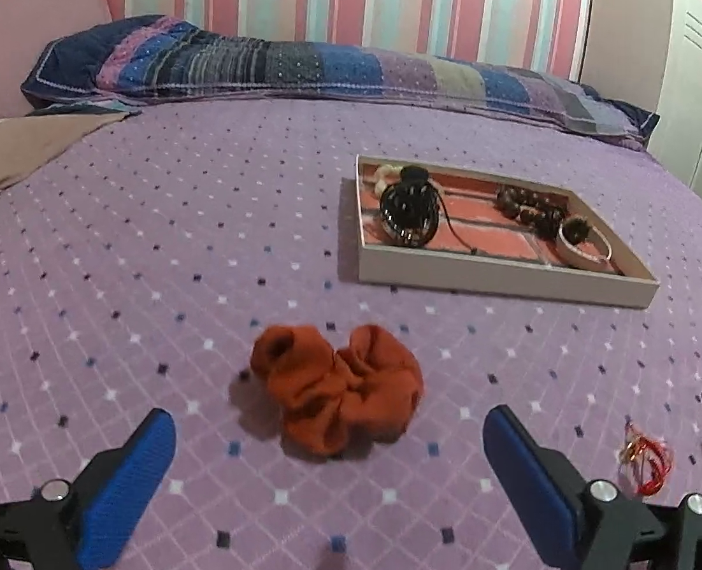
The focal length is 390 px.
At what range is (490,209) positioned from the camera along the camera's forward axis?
0.490m

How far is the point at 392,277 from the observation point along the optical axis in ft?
1.070

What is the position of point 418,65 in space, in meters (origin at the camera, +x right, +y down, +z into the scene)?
(0.209, -0.655, 1.031)

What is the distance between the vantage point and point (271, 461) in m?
0.186

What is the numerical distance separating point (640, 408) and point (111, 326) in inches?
16.01

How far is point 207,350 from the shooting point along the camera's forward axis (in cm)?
24.3

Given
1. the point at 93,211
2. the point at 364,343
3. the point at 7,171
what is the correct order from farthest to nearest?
the point at 7,171 > the point at 93,211 > the point at 364,343

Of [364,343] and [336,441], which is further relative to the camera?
[364,343]

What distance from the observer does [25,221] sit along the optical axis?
368 millimetres

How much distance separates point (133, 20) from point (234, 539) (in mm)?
1704

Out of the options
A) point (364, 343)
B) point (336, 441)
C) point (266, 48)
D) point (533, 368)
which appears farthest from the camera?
point (266, 48)

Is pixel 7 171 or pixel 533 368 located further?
pixel 7 171

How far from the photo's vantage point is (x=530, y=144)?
2.826ft

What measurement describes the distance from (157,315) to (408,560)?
232 millimetres

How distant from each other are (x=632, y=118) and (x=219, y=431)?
1.762 meters

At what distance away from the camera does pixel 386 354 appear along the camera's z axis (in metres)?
0.222

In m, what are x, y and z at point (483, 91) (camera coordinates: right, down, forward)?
(0.412, -0.593, 1.054)

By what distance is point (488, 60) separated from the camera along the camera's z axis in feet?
5.083

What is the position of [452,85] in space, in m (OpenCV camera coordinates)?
(0.309, -0.593, 1.038)

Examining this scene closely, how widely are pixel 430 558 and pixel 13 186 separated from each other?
737 mm

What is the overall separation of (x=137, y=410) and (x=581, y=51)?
7.343 feet

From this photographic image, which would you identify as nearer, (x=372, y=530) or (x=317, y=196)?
(x=372, y=530)

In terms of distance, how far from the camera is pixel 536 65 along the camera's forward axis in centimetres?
155.8
